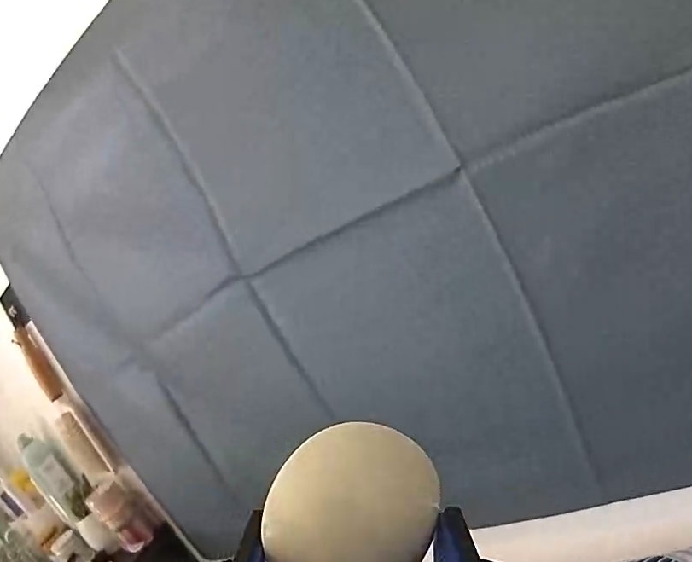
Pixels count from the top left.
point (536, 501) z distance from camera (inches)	16.1
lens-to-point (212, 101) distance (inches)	15.9
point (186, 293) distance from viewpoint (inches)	19.1
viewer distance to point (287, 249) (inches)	16.6
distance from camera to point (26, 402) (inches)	28.6
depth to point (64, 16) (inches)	17.0
